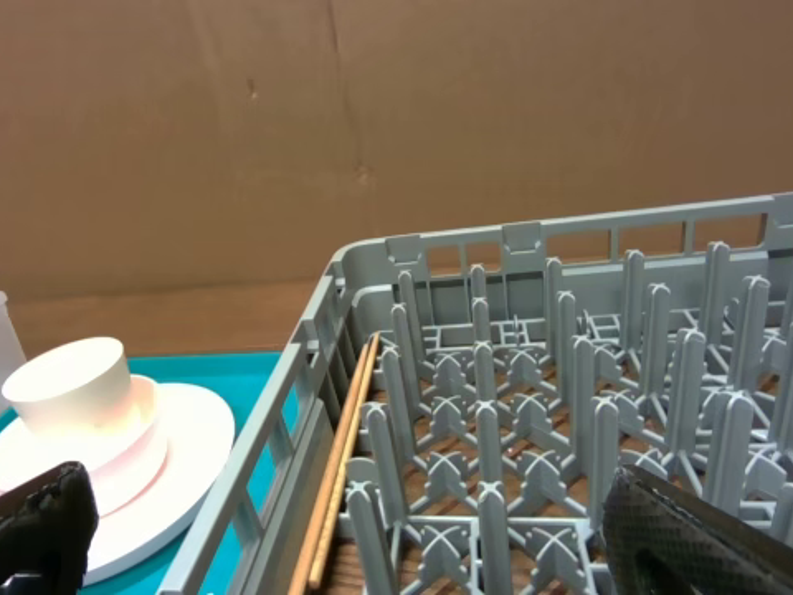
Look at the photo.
Q: Is the grey dish rack at pixel 721,336 positioned less than 900mm from the arm's fingertips?
A: yes
Q: How much does the wrist need to advance for the fingertips to be even with the thin wooden stick at pixel 364,369? Reply in plain English.
A: Around 290mm forward.
Q: The gripper needs to line up with the thin wooden stick at pixel 364,369; what side-to-side move does that take? Reply in plain English.
A: Probably 11mm right.
